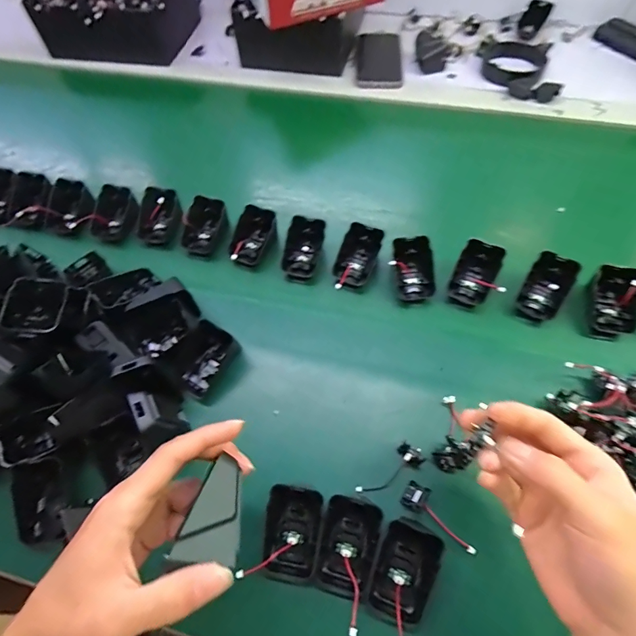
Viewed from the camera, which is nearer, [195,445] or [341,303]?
[195,445]

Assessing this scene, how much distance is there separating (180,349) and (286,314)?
11.8 cm

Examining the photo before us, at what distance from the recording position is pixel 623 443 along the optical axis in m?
0.330

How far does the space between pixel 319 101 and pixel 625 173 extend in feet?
2.015

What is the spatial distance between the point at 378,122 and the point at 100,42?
1.688ft

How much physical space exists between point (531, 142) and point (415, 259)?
594mm

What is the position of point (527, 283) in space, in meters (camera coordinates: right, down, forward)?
(0.226, -0.037, 0.421)

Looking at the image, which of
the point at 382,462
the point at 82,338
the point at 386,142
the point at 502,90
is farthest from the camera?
the point at 386,142

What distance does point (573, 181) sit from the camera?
0.822 metres

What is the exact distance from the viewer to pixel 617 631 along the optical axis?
0.206 m

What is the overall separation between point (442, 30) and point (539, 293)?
0.542 metres

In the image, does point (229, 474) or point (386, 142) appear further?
point (386, 142)

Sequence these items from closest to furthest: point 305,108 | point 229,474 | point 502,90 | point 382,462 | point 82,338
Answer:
point 229,474 → point 382,462 → point 82,338 → point 502,90 → point 305,108

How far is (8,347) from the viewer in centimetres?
35.7

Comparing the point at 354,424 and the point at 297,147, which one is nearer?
the point at 354,424

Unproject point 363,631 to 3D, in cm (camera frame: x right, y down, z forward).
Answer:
(3.6, 24.6, 30.6)

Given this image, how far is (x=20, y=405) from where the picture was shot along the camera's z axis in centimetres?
36.3

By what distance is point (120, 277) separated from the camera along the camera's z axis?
0.432 m

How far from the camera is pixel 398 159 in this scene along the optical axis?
876mm

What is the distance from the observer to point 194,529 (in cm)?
21.9

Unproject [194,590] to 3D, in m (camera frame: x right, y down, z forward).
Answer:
(-0.064, 0.142, 0.203)

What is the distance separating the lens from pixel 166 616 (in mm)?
199

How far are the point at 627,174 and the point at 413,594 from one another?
2.827 feet
